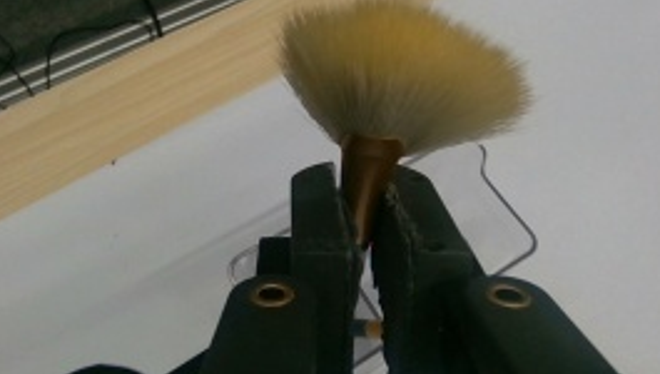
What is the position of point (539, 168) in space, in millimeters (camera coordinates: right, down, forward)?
(138, -13, 364)

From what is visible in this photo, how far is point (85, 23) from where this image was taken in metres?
1.271

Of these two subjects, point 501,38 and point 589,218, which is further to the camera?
point 501,38

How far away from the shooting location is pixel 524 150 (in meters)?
0.369

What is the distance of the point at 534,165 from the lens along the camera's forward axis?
36.4cm

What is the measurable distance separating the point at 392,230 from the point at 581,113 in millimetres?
341

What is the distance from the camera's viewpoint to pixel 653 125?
0.383 meters

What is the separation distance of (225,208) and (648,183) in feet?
0.911

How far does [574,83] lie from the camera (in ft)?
1.298

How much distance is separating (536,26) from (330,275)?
1.299ft

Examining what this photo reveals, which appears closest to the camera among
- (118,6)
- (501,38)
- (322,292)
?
(322,292)

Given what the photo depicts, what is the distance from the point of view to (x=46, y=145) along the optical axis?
379mm

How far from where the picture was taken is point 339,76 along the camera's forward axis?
93mm

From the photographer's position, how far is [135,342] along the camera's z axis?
0.996 feet

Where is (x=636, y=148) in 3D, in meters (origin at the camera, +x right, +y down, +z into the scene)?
(0.208, -0.027, 0.375)

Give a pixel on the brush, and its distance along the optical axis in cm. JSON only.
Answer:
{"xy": [402, 81], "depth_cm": 9.1}

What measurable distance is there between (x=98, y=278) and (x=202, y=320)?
2.73 inches
